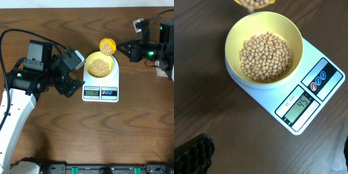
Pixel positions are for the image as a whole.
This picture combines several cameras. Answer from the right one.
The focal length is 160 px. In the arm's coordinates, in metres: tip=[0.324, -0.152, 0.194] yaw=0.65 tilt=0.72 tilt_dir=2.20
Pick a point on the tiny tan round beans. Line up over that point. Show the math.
Tiny tan round beans: at (266, 57)
Going straight down, the gripper lands at: (277, 134)
Offset right in the picture ≈ -0.020 m
Offset up in the picture ≈ 0.129 m
Picture right, in the arm's axes = (cos(yaw), sin(yaw)) = (cos(0.65), sin(0.65)) = (0.796, 0.605)
Picture up, in the arm's axes = (-sin(yaw), cos(yaw)) = (-0.605, 0.796)
Move = offset right × picture right + offset up × picture up = -0.020 × (0.796, 0.605) + 0.129 × (-0.605, 0.796) = (-0.094, 0.091) m
New position = tip + move = (0.324, -0.152) + (-0.094, 0.091) = (0.230, -0.061) m
Distance to move = √((-0.094)² + 0.091²) = 0.131 m
Lined up before moving (within 0.02 m)? 0.131 ≥ 0.02, so no
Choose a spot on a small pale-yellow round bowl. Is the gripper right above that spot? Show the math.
Small pale-yellow round bowl: at (234, 61)
Going straight down, the gripper lands at: (277, 134)
Offset right in the picture ≈ -0.071 m
Offset up in the picture ≈ 0.116 m
Picture right, in the arm's axes = (cos(yaw), sin(yaw)) = (cos(0.65), sin(0.65)) = (0.796, 0.605)
Picture up, in the arm's axes = (-sin(yaw), cos(yaw)) = (-0.605, 0.796)
Move = offset right × picture right + offset up × picture up = -0.071 × (0.796, 0.605) + 0.116 × (-0.605, 0.796) = (-0.127, 0.049) m
New position = tip + move = (0.324, -0.152) + (-0.127, 0.049) = (0.197, -0.103) m
Distance to move = √((-0.127)² + 0.049²) = 0.136 m
Lined up (within 0.02 m)? 0.136 ≥ 0.02, so no
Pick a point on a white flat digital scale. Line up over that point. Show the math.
White flat digital scale: at (298, 104)
Going straight down, the gripper lands at: (277, 134)
Offset right in the picture ≈ 0.039 m
Offset up in the picture ≈ 0.052 m
Picture right, in the arm's axes = (cos(yaw), sin(yaw)) = (cos(0.65), sin(0.65)) = (0.796, 0.605)
Picture up, in the arm's axes = (-sin(yaw), cos(yaw)) = (-0.605, 0.796)
Move = offset right × picture right + offset up × picture up = 0.039 × (0.796, 0.605) + 0.052 × (-0.605, 0.796) = (0.000, 0.065) m
New position = tip + move = (0.324, -0.152) + (0.000, 0.065) = (0.324, -0.087) m
Distance to move = √(0.000² + 0.065²) = 0.065 m
Lined up before moving (within 0.02 m)? 0.065 ≥ 0.02, so no
